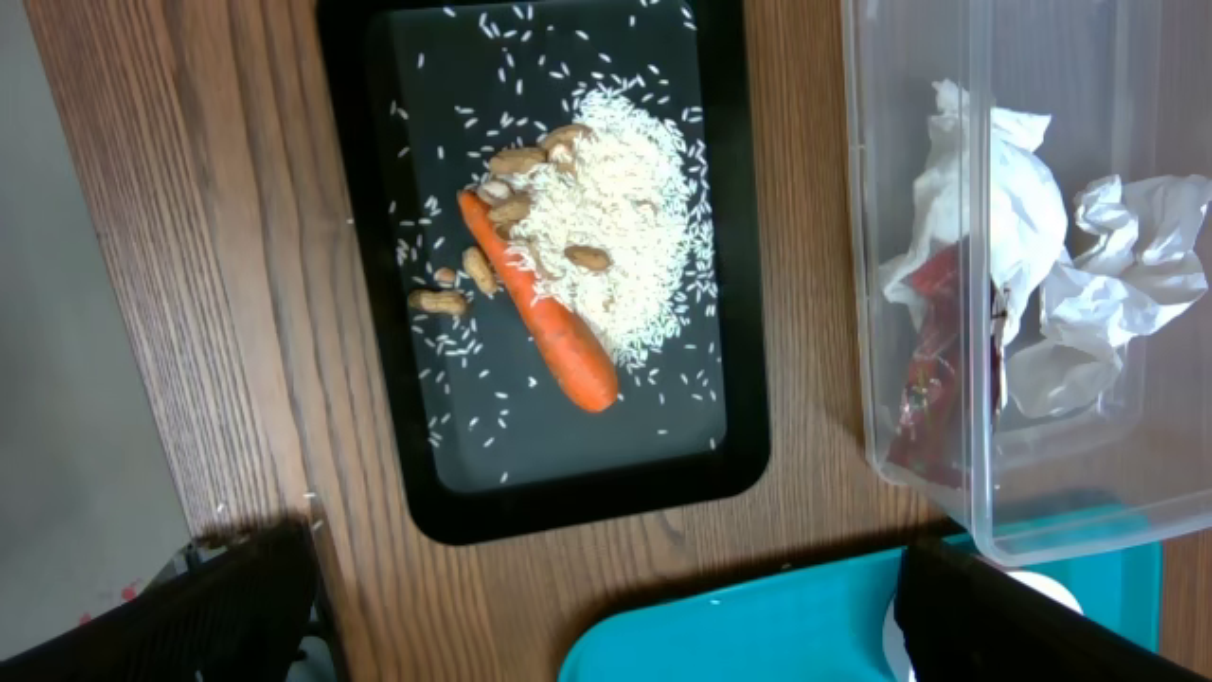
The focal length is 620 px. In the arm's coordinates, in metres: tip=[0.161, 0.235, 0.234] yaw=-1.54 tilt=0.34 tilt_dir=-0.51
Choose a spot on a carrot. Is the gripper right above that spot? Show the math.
Carrot: pixel (578, 362)
Spot straight below the gripper: (524, 334)
Offset right in the picture ≈ 0.026 m
Offset up in the picture ≈ -0.012 m
Picture right, in the arm's axes = (cos(yaw), sin(yaw)) = (cos(-1.54), sin(-1.54)) = (0.031, -1.000)
Picture up, in the arm's axes = (-sin(yaw), cos(yaw)) = (1.000, 0.031)
Move = offset right × picture right + offset up × picture up = 0.026 × (0.031, -1.000) + (-0.012) × (1.000, 0.031) = (-0.011, -0.026) m
Target = tip + move = (0.161, 0.235) + (-0.011, -0.026) = (0.150, 0.209) m
Distance to move = √((-0.011)² + (-0.026)²) = 0.028 m
Lined up (within 0.02 m)? 0.028 ≥ 0.02, so no
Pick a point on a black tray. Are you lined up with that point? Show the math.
Black tray: pixel (574, 466)
Spot straight below the gripper: (524, 334)
Offset right in the picture ≈ 0.027 m
Offset up in the picture ≈ -0.076 m
Picture right, in the arm's axes = (cos(yaw), sin(yaw)) = (cos(-1.54), sin(-1.54)) = (0.031, -1.000)
Picture up, in the arm's axes = (-sin(yaw), cos(yaw)) = (1.000, 0.031)
Move = offset right × picture right + offset up × picture up = 0.027 × (0.031, -1.000) + (-0.076) × (1.000, 0.031) = (-0.075, -0.029) m
Target = tip + move = (0.161, 0.235) + (-0.075, -0.029) = (0.086, 0.206) m
Distance to move = √((-0.075)² + (-0.029)²) = 0.080 m
Lined up (within 0.02 m)? 0.080 ≥ 0.02, so no
